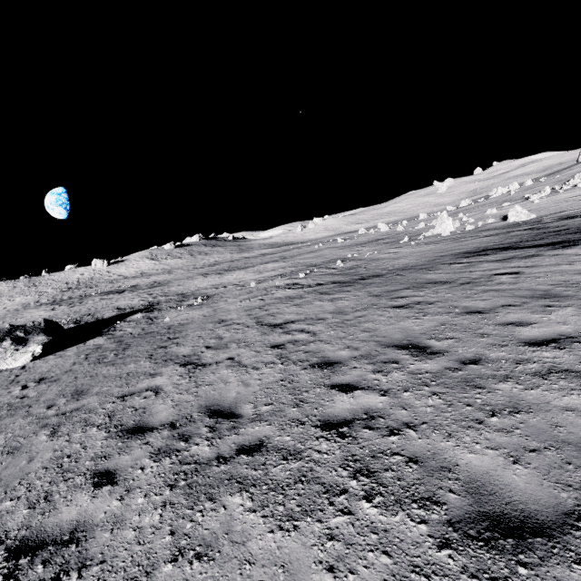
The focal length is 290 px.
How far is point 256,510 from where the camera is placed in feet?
10.8

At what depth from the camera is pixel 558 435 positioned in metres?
3.34

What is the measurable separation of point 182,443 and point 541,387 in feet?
18.4

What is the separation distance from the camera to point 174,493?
3.83m

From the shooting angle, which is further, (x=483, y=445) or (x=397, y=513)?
(x=483, y=445)

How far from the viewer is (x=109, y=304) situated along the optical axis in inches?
1182

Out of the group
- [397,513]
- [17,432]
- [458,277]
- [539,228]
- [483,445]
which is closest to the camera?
[397,513]

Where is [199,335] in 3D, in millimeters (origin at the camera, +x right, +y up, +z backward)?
(-3695, -1820, -11766)

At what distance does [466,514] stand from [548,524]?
0.62m

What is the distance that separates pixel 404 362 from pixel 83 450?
628 centimetres

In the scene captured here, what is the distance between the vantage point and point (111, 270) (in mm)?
70250

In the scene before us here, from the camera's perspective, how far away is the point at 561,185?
109 ft

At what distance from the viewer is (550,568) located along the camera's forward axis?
2.22 m

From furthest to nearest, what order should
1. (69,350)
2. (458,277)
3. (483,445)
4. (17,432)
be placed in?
(69,350) → (458,277) → (17,432) → (483,445)

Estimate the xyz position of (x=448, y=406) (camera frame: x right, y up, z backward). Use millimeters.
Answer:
(2296, -1687, -4234)

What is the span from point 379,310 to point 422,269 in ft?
19.8

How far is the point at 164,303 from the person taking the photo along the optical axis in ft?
80.8

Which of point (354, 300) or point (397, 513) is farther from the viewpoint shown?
point (354, 300)

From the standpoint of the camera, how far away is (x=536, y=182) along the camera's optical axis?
46875 mm

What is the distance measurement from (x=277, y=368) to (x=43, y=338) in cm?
1638

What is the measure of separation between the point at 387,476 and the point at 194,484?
98.7 inches

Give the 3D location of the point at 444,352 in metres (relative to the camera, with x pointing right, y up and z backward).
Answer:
(3.06, -1.24, -5.77)

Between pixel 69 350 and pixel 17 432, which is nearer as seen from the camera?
pixel 17 432
